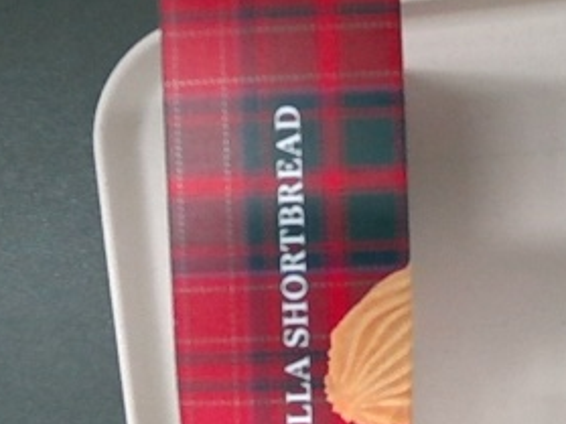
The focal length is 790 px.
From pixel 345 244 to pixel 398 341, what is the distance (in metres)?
0.02

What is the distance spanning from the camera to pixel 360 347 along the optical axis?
0.12 meters

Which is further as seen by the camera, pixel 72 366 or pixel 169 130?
pixel 72 366

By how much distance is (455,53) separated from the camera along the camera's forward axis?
0.22m

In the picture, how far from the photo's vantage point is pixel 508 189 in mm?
222

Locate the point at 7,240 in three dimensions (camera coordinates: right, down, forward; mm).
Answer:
(-80, 8, 241)

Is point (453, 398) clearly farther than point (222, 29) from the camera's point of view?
Yes

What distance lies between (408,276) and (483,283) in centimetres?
10.7

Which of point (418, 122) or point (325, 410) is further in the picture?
point (418, 122)

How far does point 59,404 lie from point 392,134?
0.16 metres

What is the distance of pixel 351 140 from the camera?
4.90 inches

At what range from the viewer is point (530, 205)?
221 mm

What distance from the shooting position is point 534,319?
0.725 feet

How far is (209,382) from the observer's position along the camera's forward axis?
0.13 m

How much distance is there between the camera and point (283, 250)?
0.13 m

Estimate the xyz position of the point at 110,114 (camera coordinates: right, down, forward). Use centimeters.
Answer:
(-4.9, -2.8, 23.2)

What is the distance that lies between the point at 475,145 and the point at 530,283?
0.04 m

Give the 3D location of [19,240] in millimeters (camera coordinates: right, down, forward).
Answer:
(-77, 8, 241)

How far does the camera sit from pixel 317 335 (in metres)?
0.12

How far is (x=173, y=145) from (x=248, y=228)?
0.02 meters

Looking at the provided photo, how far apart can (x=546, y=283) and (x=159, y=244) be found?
0.11 metres
